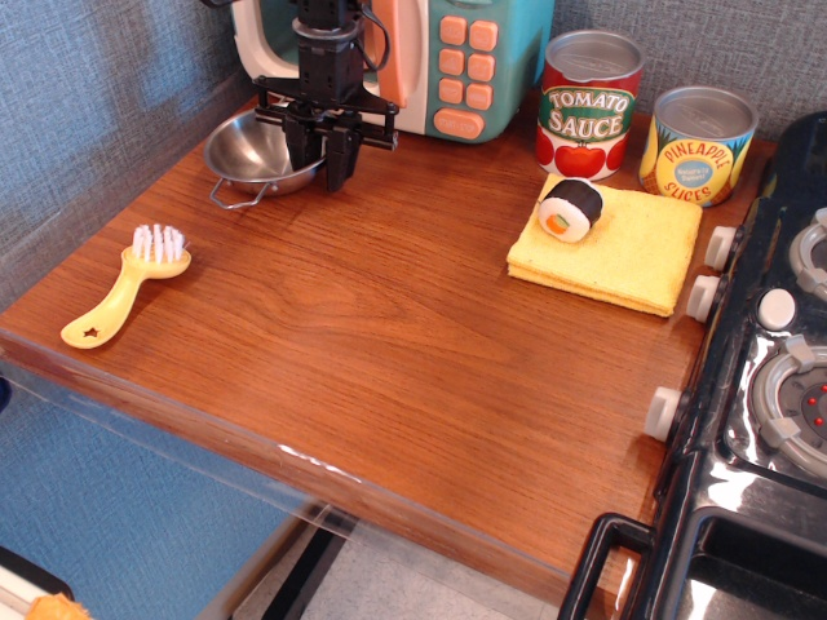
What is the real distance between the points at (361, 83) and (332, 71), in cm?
4.2
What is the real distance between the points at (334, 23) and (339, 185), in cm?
10.9
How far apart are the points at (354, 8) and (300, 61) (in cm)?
4.8
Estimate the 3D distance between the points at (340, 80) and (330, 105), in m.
0.02
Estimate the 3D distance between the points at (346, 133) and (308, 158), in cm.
4.4
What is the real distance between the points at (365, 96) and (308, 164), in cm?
6.5
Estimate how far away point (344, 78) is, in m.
0.51
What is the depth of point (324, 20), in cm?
47.8
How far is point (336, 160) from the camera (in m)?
0.53
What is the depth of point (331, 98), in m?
0.51
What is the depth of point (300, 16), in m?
0.48
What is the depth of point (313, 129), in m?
0.53
